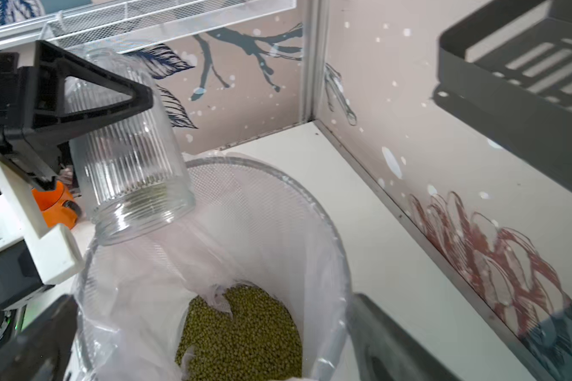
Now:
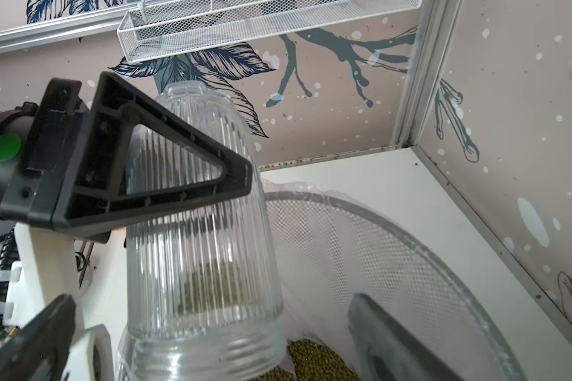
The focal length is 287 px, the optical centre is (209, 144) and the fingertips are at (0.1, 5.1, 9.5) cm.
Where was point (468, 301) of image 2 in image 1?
[313, 204]
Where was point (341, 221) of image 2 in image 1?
[240, 174]
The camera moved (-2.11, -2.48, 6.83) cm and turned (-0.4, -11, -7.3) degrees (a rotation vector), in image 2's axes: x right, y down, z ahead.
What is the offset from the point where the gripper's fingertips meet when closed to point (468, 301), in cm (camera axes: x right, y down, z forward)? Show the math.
Same point in image 1: (313, 204)
Lens distortion: small
Without the rotation = (313, 204) rotated by (0.4, 11, 7.3) degrees = (371, 225)
Disparity in x = 371 - 468 = -97 px
Pixels from centre = 371 - 209 = 162 px
Depth = (focal length * move right - pixels from centre * move ahead) / disparity = (287 * (-2.11) - 162 * 6.83) / (-97) = (-605.57 - 1106.46) / (-97) = -1712.03 / (-97) = 17.6 cm
Right of the camera ~ 15.9 cm
Down from the camera ~ 8.9 cm
Offset = (right, down, depth) - fingertips = (15.9, 8.9, 17.6) - (0.1, 5.1, 9.5) = (15.8, 3.8, 8.1) cm
If I closed now, would that point be between the fingertips? no
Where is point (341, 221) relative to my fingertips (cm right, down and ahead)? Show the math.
Same point in image 1: (240, 174)
Lens distortion: small
Without the rotation = (240, 174) rotated by (0.4, 11, 7.3) degrees = (293, 181)
Disparity in x = 293 - 341 = -48 px
Pixels from centre = 293 - 209 = 84 px
Depth = (focal length * move right - pixels from centre * move ahead) / disparity = (287 * (-2.11) - 84 * 6.83) / (-48) = (-605.57 - 573.72) / (-48) = -1179.29 / (-48) = 24.6 cm
Right of the camera ~ 11.3 cm
Down from the camera ~ 6.1 cm
Offset = (right, down, depth) - fingertips = (11.3, 6.1, 24.6) - (0.1, 5.1, 9.5) = (11.2, 1.0, 15.1) cm
If I closed now, would that point be between the fingertips? no
